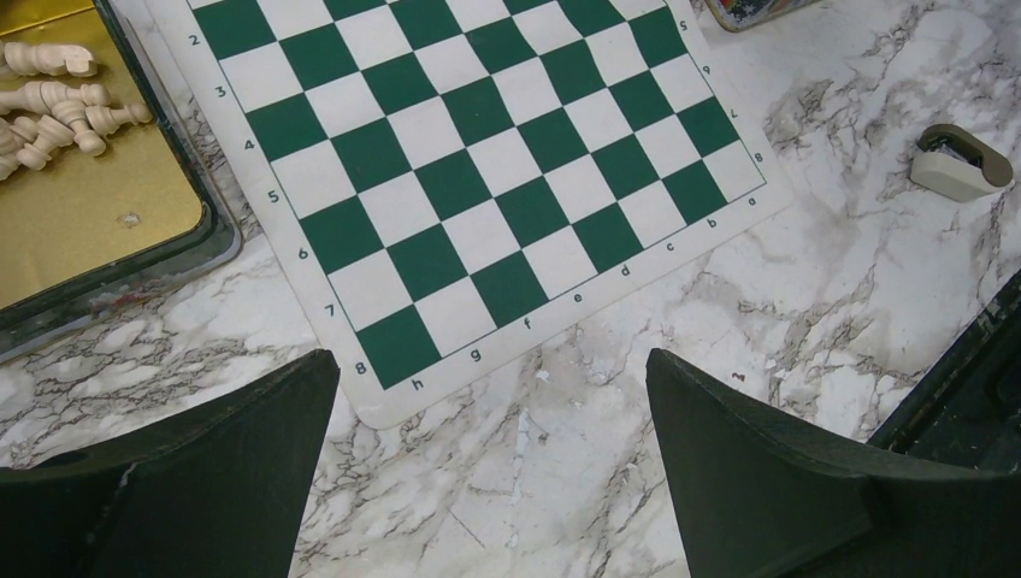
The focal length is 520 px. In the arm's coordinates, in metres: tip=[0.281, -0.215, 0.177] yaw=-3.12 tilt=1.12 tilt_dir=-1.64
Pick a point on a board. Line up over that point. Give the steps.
Board: at (497, 155)
Spot straight below the gripper: (451, 393)
Offset right in the picture ≈ 0.025 m
Offset up in the picture ≈ 0.149 m
Picture right, in the arm's axes = (cos(yaw), sin(yaw)) = (cos(-3.12), sin(-3.12)) = (-1.000, -0.022)
Picture up, in the arm's axes = (-sin(yaw), cos(yaw)) = (0.022, -1.000)
Move = offset right × picture right + offset up × picture up = 0.025 × (-1.000, -0.022) + 0.149 × (0.022, -1.000) = (-0.022, -0.150) m
Goal = tip + move = (0.281, -0.215) + (-0.022, -0.150) = (0.259, -0.365) m
Distance to move = √((-0.022)² + (-0.150)²) = 0.152 m
Lined up before the move (within 0.02 m)? 0.152 ≥ 0.02, so no
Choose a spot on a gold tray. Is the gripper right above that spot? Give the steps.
Gold tray: at (90, 211)
Spot straight below the gripper: (451, 393)
Offset right in the picture ≈ -0.198 m
Offset up in the picture ≈ 0.095 m
Picture right, in the arm's axes = (cos(yaw), sin(yaw)) = (cos(-3.12), sin(-3.12)) = (-1.000, -0.022)
Picture up, in the arm's axes = (-sin(yaw), cos(yaw)) = (0.022, -1.000)
Move = offset right × picture right + offset up × picture up = -0.198 × (-1.000, -0.022) + 0.095 × (0.022, -1.000) = (0.200, -0.091) m
Goal = tip + move = (0.281, -0.215) + (0.200, -0.091) = (0.481, -0.306) m
Distance to move = √(0.200² + (-0.091)²) = 0.220 m
Lined up (within 0.02 m)? 0.220 ≥ 0.02, so no
